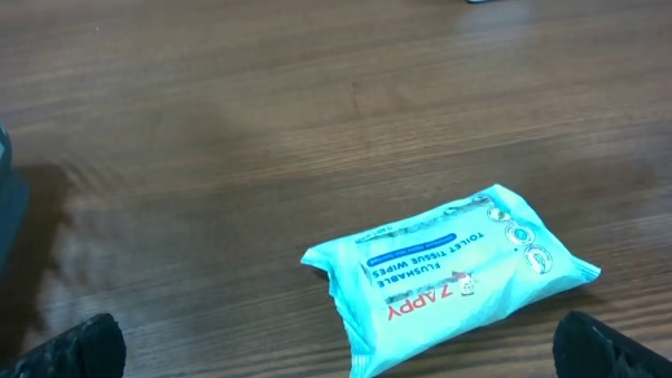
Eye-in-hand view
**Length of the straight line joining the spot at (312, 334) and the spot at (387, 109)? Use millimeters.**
about 190 mm

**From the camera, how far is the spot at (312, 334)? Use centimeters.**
about 22.5 cm

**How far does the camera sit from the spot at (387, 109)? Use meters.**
about 0.340 m

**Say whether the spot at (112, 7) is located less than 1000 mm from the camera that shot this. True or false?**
true

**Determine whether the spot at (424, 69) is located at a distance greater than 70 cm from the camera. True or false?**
false

